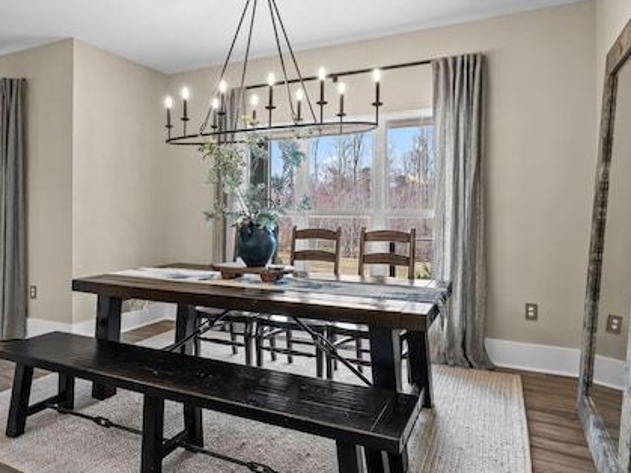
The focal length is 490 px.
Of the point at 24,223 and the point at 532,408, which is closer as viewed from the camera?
the point at 532,408

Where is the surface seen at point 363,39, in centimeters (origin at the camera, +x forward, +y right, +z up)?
(429, 42, 175)

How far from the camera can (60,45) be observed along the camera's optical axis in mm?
4121

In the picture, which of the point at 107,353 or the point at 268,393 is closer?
the point at 268,393

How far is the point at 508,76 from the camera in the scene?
3.85 m

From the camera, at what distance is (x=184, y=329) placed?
3350mm

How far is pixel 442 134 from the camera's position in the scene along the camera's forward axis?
3.98 meters

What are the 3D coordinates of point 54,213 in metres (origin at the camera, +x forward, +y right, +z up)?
(4.24, -2.36, 0.21)

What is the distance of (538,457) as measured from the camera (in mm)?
2612

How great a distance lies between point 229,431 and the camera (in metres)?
2.69

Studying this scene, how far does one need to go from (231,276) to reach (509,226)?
223 centimetres

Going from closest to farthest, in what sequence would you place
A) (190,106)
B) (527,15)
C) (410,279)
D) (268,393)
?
(268,393)
(410,279)
(527,15)
(190,106)

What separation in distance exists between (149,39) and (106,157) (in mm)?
1182

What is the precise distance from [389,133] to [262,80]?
1.37 meters

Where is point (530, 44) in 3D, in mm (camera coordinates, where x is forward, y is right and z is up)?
(3770, 1612, 1456)

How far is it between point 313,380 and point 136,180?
3.50 metres

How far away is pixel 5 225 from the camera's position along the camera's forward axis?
4.28 metres

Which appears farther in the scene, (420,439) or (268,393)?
(420,439)

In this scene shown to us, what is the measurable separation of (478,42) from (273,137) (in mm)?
1947

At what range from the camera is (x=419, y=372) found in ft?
10.0

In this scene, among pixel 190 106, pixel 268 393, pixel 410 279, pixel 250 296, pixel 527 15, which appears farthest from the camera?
pixel 190 106

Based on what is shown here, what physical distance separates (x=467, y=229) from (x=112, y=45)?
11.6ft

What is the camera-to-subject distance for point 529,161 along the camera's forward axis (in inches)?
151
